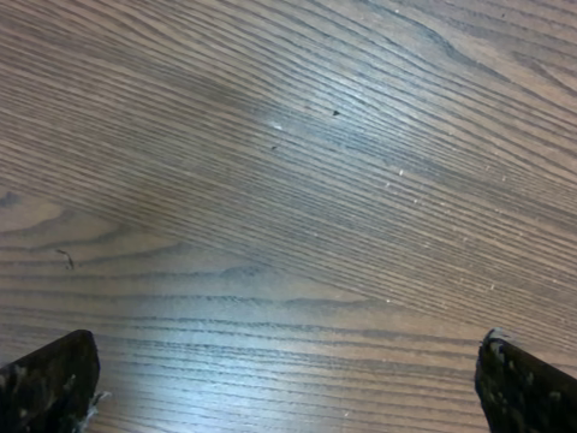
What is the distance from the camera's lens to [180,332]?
0.237m

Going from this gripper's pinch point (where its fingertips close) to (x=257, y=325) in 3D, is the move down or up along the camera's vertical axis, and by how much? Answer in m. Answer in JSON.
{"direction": "down", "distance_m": 0.033}

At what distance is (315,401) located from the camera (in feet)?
0.833

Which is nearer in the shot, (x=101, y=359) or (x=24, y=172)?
(x=24, y=172)

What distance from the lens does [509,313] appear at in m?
0.253

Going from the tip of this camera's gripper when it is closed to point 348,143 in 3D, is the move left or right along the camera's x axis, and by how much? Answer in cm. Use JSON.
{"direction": "right", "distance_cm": 3.4}

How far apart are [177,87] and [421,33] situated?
13.7cm

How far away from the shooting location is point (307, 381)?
0.251 meters

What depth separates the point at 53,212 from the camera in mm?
217

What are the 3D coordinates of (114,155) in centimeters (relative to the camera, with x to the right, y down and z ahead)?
(-9.5, -3.3, 21.4)

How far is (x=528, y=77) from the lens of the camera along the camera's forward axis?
0.732ft

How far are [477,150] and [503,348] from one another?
0.563 ft

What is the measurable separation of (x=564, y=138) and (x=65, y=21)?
0.287m

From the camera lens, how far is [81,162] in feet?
0.698

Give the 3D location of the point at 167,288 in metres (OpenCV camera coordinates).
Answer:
(-0.071, 0.042, 0.231)

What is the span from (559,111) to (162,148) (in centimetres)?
23.2

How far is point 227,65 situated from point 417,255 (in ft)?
0.513

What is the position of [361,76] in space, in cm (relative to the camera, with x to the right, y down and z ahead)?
(4.0, -7.8, 21.6)

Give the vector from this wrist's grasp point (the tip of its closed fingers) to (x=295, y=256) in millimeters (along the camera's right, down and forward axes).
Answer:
(4, -10, 138)

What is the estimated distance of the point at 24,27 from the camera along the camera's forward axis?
0.650 ft

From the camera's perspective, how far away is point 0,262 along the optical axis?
0.220 m

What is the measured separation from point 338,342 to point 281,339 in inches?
1.42

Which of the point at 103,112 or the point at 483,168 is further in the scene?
the point at 483,168

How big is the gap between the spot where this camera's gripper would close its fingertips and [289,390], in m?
0.174

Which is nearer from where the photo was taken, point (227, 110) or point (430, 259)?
point (227, 110)
